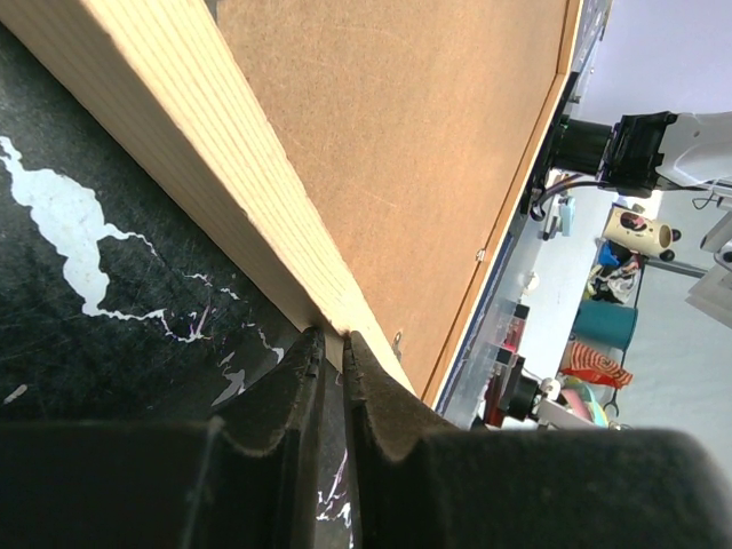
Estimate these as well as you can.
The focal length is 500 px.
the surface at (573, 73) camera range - 58.3 centimeters
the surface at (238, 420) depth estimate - 7.8 centimeters
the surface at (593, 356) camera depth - 272.8 centimeters
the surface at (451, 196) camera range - 25.5 centimeters
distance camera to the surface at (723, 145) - 48.7 centimeters
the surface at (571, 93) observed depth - 60.5 centimeters
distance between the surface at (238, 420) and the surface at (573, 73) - 62.3 centimeters
